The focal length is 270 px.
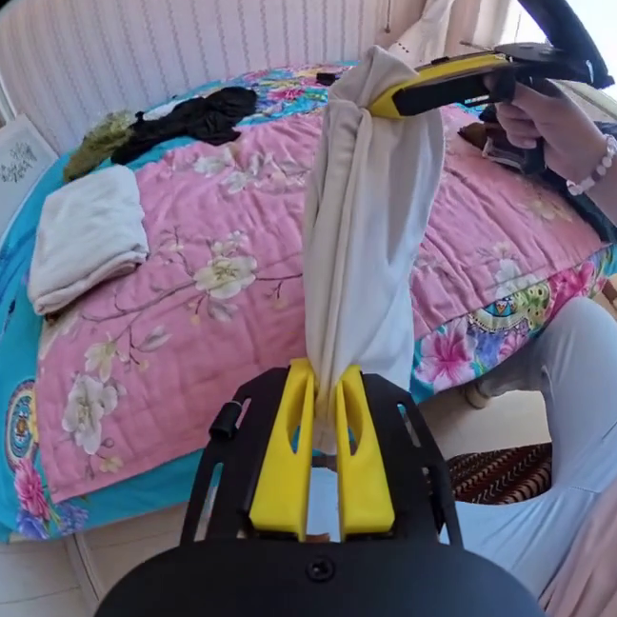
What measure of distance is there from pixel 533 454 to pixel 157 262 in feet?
2.285

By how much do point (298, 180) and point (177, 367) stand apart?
16.35 inches

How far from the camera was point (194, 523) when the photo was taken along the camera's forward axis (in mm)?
52

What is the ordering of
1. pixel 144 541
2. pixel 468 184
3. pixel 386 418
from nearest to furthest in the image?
pixel 386 418 → pixel 468 184 → pixel 144 541

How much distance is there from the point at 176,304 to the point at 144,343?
0.233ft

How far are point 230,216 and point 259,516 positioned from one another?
0.483m

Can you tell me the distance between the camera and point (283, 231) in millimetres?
431

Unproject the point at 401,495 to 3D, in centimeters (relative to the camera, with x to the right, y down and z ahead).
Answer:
(2.4, 4.9, 5.6)

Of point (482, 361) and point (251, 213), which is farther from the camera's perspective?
point (251, 213)

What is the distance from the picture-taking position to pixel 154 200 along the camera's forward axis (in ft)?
1.728

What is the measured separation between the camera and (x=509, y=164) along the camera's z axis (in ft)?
1.806

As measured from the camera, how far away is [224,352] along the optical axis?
0.321 metres

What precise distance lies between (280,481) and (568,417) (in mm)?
406

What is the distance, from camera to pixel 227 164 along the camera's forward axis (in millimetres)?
584

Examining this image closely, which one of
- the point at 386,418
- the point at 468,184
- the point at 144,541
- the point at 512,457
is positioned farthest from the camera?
the point at 144,541

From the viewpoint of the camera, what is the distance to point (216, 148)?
2.082 ft

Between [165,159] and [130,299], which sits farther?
[165,159]

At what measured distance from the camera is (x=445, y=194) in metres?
0.458

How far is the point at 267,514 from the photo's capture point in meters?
0.054

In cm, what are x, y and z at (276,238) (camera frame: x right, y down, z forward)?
(-5.1, -11.1, 42.1)

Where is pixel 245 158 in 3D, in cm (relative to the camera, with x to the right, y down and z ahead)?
(-15.2, -35.7, 58.5)

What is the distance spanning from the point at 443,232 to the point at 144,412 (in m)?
0.510

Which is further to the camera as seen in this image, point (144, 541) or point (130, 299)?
point (144, 541)
